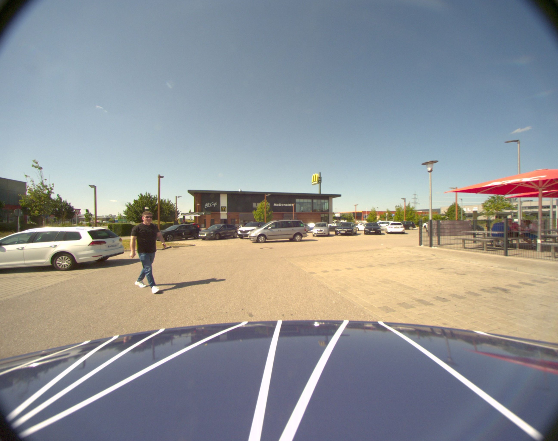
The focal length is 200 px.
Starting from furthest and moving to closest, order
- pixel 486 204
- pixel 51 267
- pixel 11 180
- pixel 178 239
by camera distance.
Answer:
pixel 11 180 > pixel 486 204 > pixel 178 239 > pixel 51 267

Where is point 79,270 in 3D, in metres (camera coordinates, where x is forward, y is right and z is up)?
(7.37, -7.53, -1.80)

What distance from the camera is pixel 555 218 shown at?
40.1ft

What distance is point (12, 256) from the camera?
21.0ft

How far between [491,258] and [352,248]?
5270mm

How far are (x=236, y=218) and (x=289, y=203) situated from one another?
49.0 feet

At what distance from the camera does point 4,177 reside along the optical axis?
148 ft

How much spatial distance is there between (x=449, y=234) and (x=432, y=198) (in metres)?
2.37

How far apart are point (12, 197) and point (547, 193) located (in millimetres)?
84580

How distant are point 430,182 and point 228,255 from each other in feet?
33.8

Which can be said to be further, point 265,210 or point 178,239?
point 265,210

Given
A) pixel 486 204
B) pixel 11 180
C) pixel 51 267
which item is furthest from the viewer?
pixel 11 180

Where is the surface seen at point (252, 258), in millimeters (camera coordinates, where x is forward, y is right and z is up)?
(8584, -1222, -1589)

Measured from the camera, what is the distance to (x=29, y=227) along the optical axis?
143ft

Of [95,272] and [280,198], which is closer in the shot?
[95,272]

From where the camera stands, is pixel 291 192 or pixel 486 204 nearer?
pixel 486 204

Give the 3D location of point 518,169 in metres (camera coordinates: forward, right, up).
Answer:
(11.09, 13.51, 3.03)

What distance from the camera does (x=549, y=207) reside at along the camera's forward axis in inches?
458

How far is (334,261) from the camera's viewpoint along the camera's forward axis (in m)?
7.58

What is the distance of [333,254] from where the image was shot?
30.0 ft

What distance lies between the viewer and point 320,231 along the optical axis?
1975 centimetres

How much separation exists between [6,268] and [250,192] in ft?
146

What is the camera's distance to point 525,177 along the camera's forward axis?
735 centimetres
